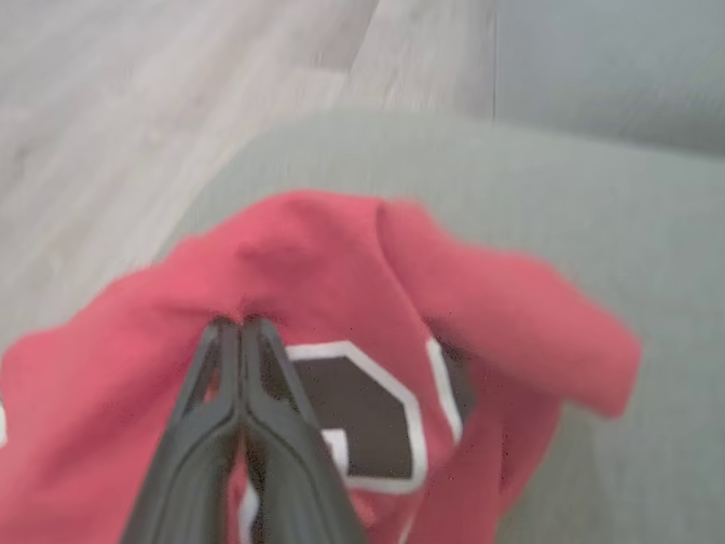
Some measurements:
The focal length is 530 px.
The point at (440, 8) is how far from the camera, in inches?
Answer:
Approximately 56.6 inches.
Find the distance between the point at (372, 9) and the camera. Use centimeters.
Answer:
Approximately 139.5 centimeters.
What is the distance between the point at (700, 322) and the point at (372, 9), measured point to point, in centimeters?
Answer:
Approximately 136.0 centimeters.
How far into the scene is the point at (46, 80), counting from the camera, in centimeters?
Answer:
Approximately 100.3 centimeters.
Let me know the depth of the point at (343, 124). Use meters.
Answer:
Approximately 0.330 meters.
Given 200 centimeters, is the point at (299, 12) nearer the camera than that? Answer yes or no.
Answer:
Yes.
